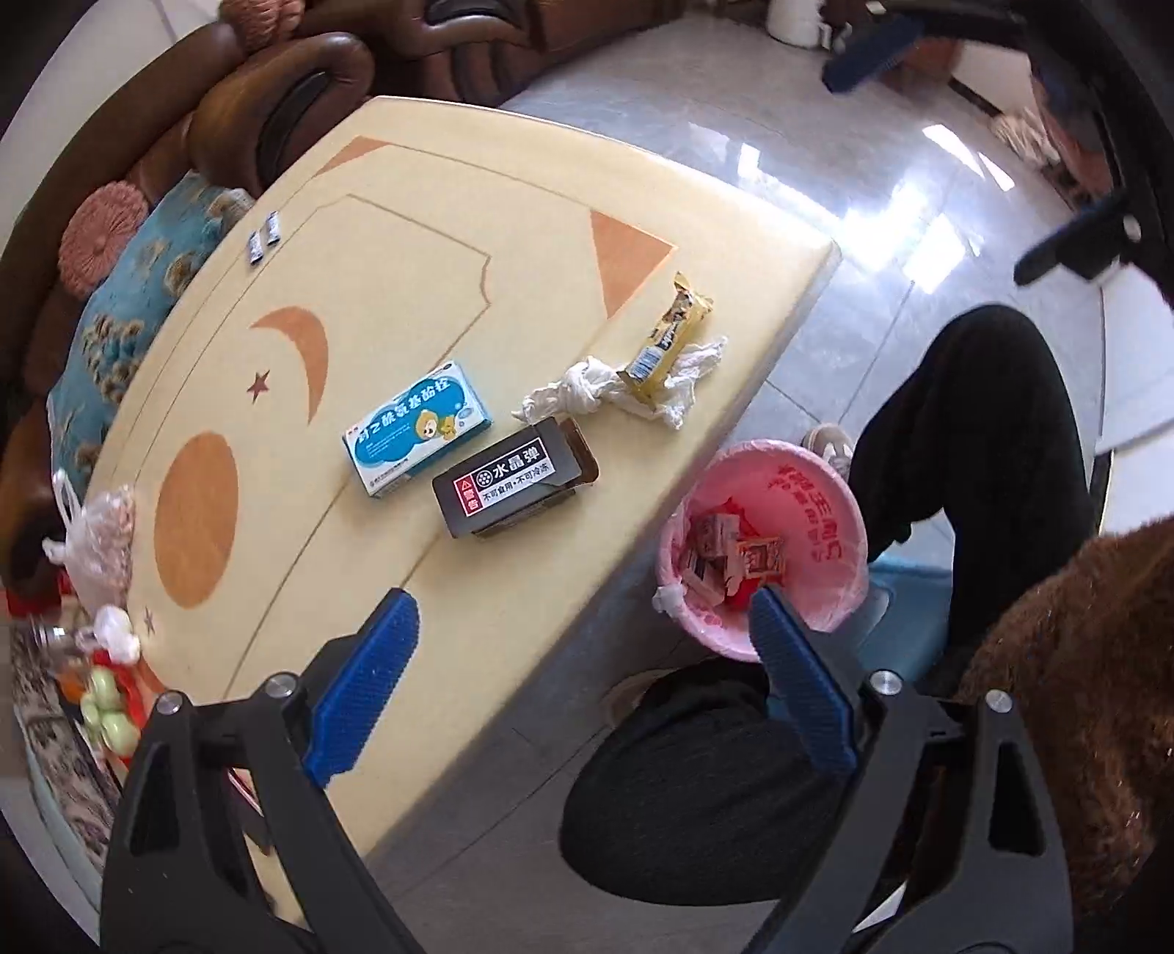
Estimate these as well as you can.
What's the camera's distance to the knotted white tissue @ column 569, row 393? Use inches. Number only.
12.2
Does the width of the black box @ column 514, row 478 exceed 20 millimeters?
yes
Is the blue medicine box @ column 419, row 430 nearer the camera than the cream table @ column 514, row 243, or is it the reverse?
blue medicine box
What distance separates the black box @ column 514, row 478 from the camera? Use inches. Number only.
11.9
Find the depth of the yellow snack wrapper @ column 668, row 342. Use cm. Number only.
30.6
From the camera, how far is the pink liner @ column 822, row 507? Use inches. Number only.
21.2
